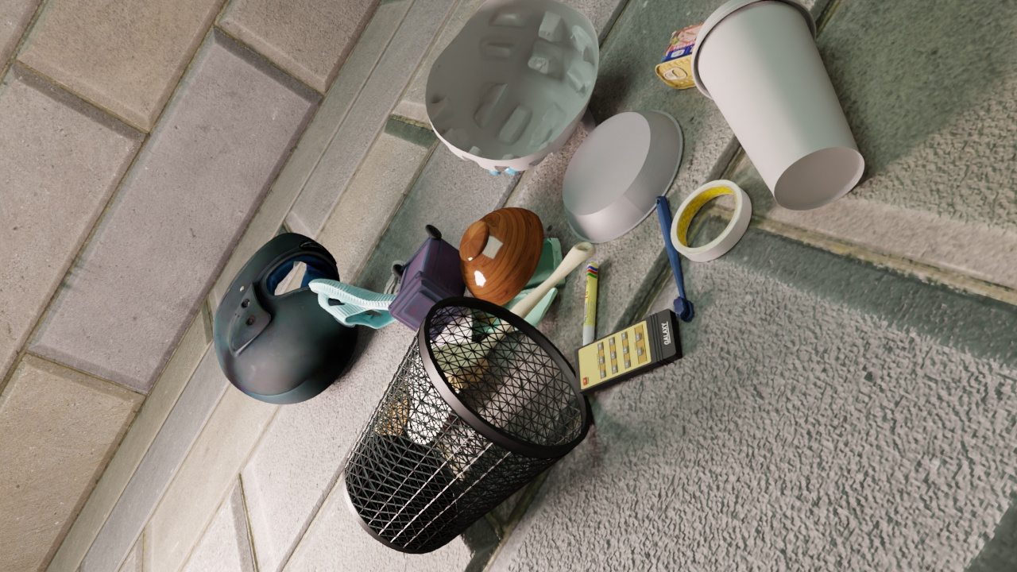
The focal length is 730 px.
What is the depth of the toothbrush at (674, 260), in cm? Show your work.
Edges: (658, 196), (686, 322)
Physical span across the line of sight ~ 14.6 cm
Span in the image = sqrt((686 - 658)**2 + (322 - 196)**2) = 129 px
Depth = focal length * physical span / span in the image = 730 * 14.6 / 129 = 82.6 cm
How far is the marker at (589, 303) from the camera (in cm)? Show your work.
Edges: (593, 262), (588, 343)
Physical span across the line of sight ~ 10.0 cm
Span in the image = sqrt((593 - 588)**2 + (343 - 262)**2) = 81 px
Depth = focal length * physical span / span in the image = 730 * 10.0 / 81 = 90.1 cm
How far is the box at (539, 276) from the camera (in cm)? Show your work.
Edges: (554, 237), (509, 309)
Physical span across the line of sight ~ 12.0 cm
Span in the image = sqrt((554 - 509)**2 + (309 - 237)**2) = 85 px
Depth = focal length * physical span / span in the image = 730 * 12.0 / 85 = 103.1 cm
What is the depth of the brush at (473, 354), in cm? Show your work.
Edges: (586, 242), (454, 388)
Physical span across the line of sight ~ 25.2 cm
Span in the image = sqrt((586 - 454)**2 + (388 - 242)**2) = 197 px
Depth = focal length * physical span / span in the image = 730 * 25.2 / 197 = 93.4 cm
